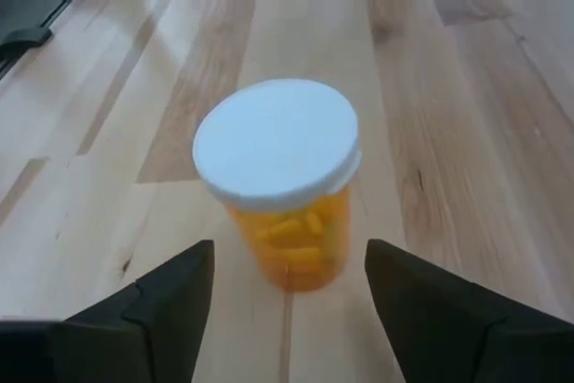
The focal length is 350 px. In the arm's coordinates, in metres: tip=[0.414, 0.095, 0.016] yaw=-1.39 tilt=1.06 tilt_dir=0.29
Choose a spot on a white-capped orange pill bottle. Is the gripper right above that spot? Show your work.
White-capped orange pill bottle: at (276, 153)
Where the gripper would land: (291, 252)
Error right in the picture ≈ 0.001 m
Error up in the picture ≈ 0.009 m
Picture right, in the arm's axes = (cos(yaw), sin(yaw)) = (cos(-1.39), sin(-1.39)) = (0.180, -0.984)
Picture up, in the arm's axes = (-sin(yaw), cos(yaw)) = (0.984, 0.180)
Move = error right · picture right + error up · picture up = 0.001 · (0.180, -0.984) + 0.009 · (0.984, 0.180) = (0.009, 0.001) m
Target = tip + move = (0.414, 0.095) + (0.009, 0.001) = (0.423, 0.096) m
Length of the move = √(0.009² + 0.001²) = 0.009 m
Lined up (within 0.02 m)? 0.009 < 0.02, so yes
